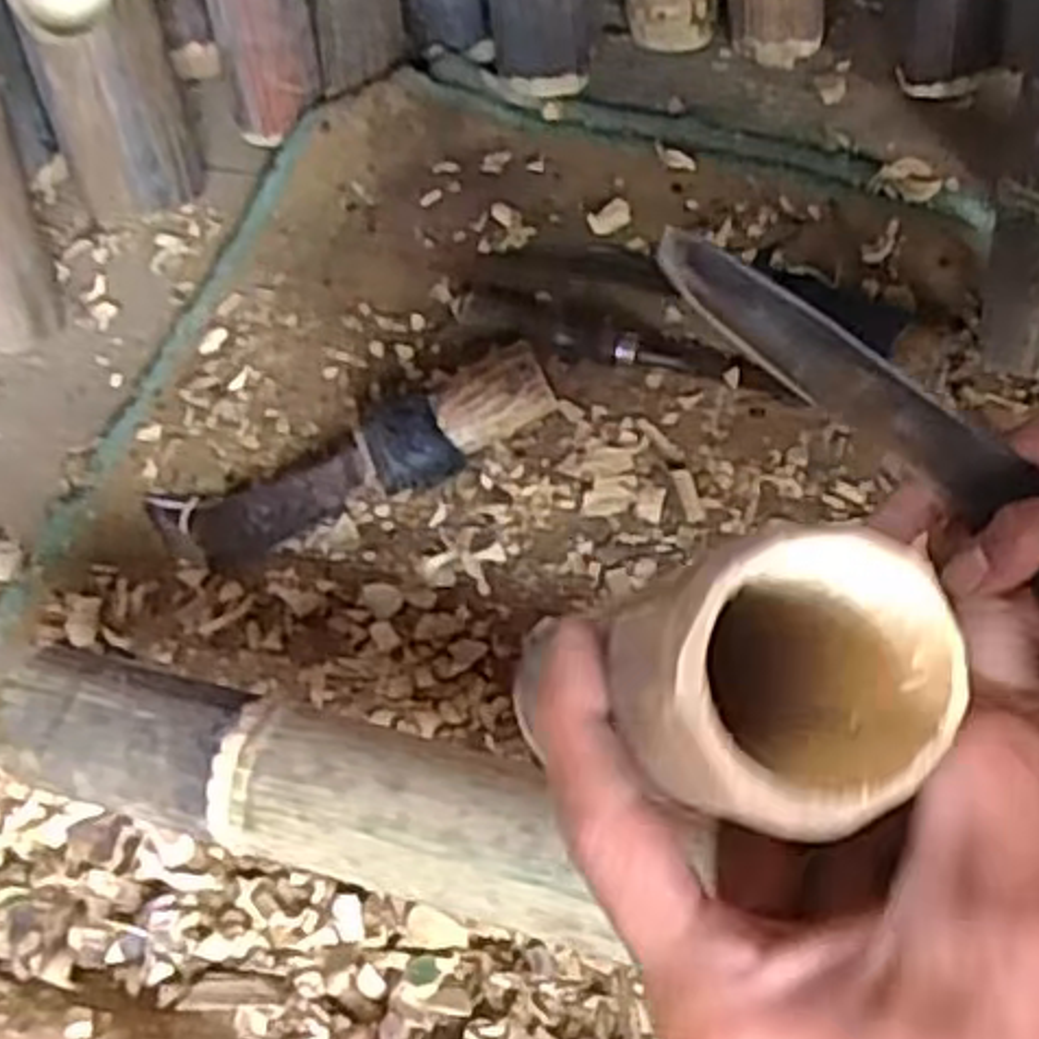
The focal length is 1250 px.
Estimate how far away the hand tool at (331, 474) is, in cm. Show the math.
Opposite edges: (172, 550), (547, 374)
True size across the view ~ 23.4 cm
Apparent size = sqrt((547 - 172)**2 + (550 - 374)**2) = 414 px
Depth = focal length * true size / apparent size = 1250 * 23.4 / 414 = 70.7 cm
